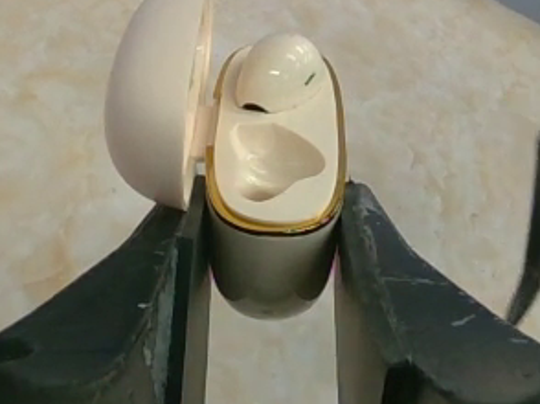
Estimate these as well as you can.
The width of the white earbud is 0.6 inches.
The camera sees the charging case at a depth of 5.2 inches.
